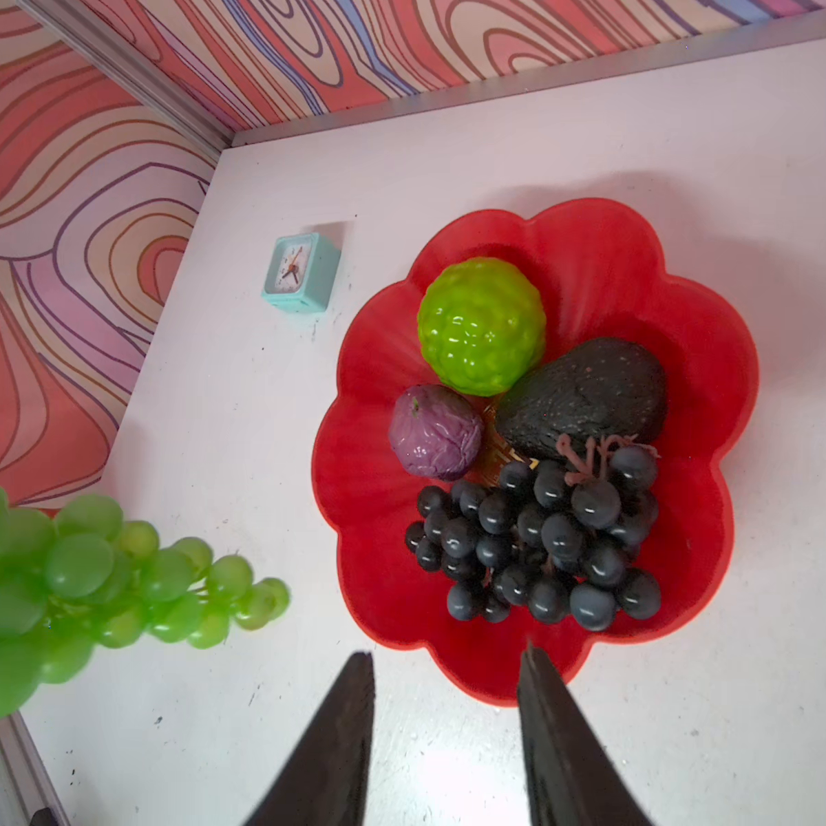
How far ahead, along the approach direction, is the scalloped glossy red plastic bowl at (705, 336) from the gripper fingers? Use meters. 0.149 m
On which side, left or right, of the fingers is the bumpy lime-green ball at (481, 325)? right
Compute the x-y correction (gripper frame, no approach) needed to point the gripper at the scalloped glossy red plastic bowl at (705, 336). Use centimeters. right: 11.7 cm, up: 2.0 cm
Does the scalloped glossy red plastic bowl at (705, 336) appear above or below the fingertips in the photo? above
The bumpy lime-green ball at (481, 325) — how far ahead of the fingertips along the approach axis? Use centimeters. 18.6 cm
